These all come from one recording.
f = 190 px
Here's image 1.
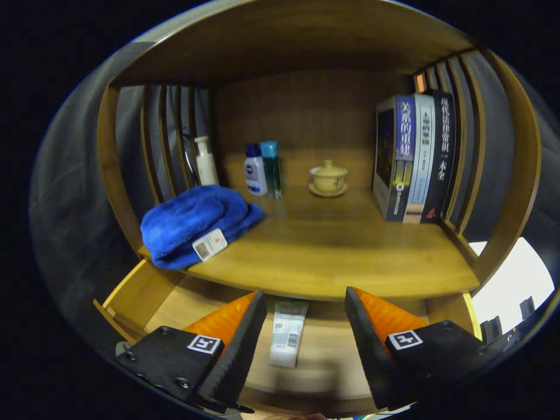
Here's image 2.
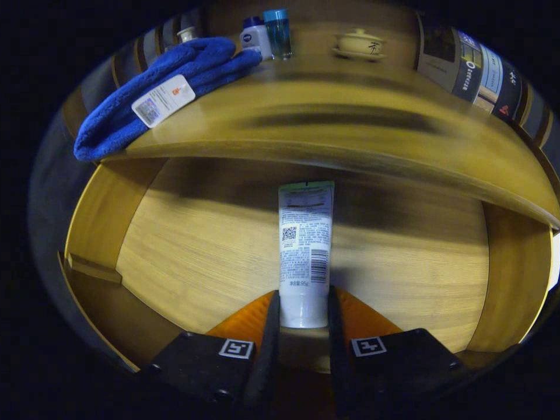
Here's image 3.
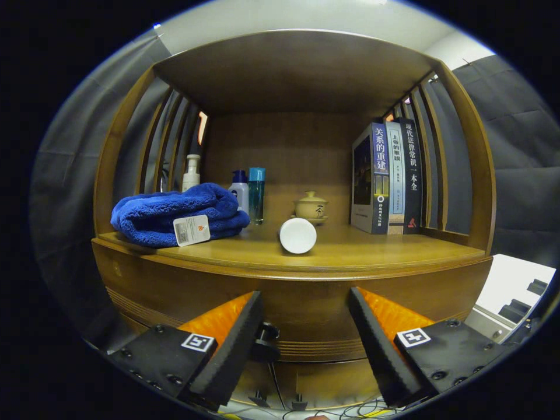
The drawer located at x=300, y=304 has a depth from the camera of 14.8 cm.
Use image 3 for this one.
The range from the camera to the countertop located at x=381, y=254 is 18.6 cm.
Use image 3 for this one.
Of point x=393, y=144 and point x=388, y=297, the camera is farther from point x=393, y=144.
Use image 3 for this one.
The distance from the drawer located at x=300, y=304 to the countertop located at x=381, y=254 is 11.0 cm.
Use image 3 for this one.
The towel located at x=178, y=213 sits 20.5 cm from the camera.
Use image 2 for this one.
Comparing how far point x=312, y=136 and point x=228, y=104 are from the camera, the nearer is point x=312, y=136.
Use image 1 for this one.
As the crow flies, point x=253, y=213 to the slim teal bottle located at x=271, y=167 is 15.3 cm.
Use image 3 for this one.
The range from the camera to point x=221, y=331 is 8.3 cm.
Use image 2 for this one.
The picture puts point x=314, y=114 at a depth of 8.3 cm.
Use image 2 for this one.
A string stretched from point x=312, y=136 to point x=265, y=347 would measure 10.9 cm.
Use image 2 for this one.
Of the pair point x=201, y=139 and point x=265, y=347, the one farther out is point x=201, y=139.
